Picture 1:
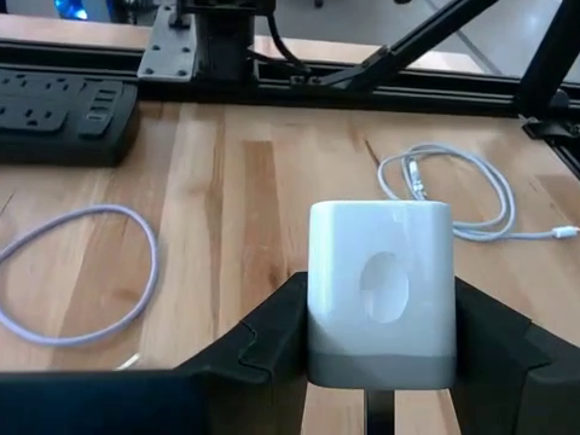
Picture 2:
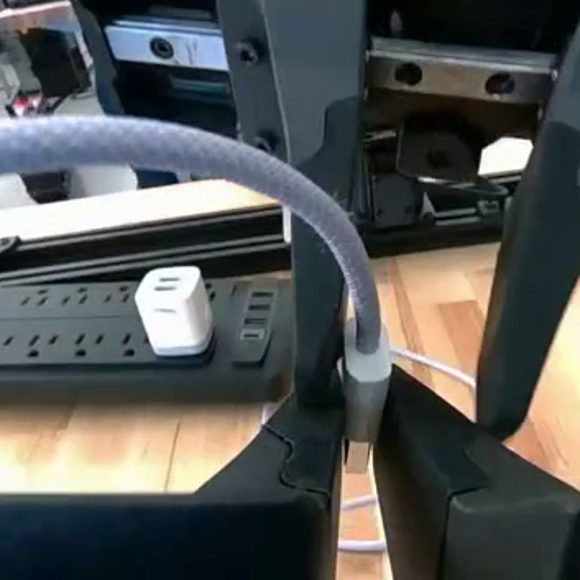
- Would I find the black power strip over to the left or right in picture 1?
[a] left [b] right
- a
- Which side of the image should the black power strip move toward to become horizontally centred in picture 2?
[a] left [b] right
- b
